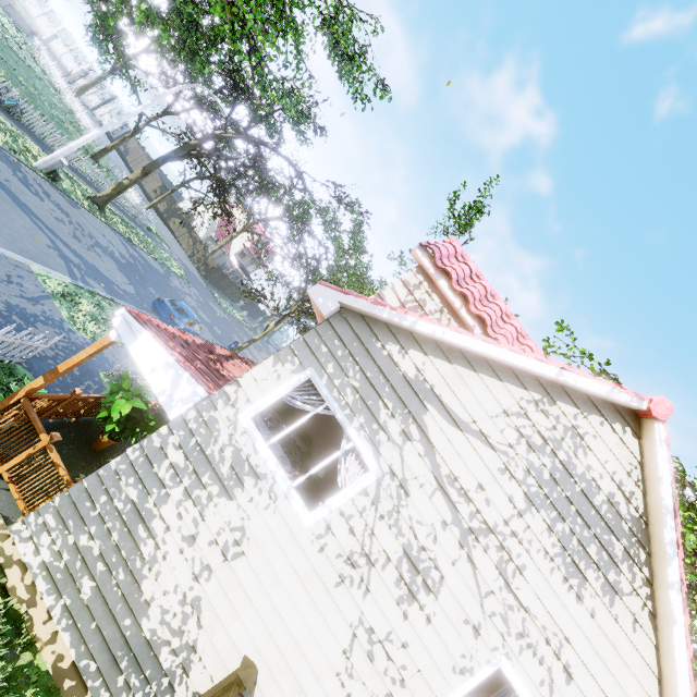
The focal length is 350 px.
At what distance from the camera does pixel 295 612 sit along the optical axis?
5.09 metres

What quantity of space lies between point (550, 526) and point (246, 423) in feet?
16.1

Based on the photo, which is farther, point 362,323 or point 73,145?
point 73,145

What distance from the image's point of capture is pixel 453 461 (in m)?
5.40

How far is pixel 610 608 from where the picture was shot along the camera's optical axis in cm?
510

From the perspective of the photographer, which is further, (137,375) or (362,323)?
(137,375)

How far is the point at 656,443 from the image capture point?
5203 mm

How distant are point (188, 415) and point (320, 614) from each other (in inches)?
140

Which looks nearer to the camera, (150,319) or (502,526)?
(502,526)

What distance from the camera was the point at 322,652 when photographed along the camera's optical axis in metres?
5.01

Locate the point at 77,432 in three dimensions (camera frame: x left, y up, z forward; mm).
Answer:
(5924, -1848, 7629)

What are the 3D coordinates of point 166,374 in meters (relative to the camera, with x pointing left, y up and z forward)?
(2.93, -0.41, 5.59)

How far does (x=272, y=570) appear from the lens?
5.17 m

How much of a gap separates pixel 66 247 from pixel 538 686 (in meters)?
18.8

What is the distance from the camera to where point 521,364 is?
536 centimetres

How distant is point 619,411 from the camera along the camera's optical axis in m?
5.53

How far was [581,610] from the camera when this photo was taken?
5.11m

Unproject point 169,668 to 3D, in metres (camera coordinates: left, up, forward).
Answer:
(2.55, -4.55, 4.96)

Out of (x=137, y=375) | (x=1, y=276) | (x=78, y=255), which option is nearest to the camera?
(x=1, y=276)

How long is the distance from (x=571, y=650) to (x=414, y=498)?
10.0 ft

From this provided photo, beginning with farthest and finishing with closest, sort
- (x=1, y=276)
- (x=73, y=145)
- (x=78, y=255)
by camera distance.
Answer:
1. (x=73, y=145)
2. (x=78, y=255)
3. (x=1, y=276)

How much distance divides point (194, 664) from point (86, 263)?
15448 millimetres

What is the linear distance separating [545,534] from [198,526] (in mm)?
5219
